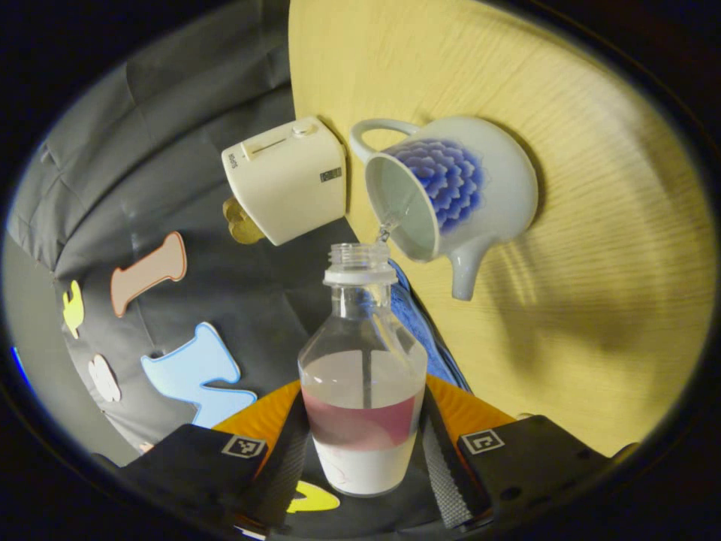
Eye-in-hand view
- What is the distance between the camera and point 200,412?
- 15.6 in
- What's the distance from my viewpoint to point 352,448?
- 3.3 in
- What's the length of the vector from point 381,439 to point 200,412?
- 23.6 in
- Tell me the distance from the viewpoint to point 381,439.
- 3.3 in
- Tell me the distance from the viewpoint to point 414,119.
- 6.2 in
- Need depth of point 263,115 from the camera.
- 17.1 in
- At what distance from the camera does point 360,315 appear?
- 3.9 in
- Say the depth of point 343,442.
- 3.4 in
